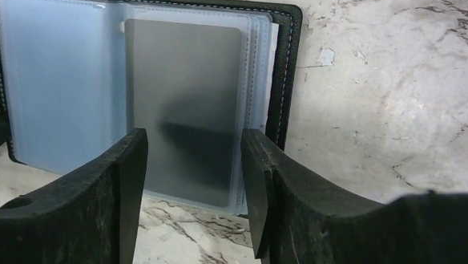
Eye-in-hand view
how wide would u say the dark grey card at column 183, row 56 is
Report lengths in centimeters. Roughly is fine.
5cm
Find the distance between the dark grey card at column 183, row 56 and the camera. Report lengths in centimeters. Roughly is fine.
15cm
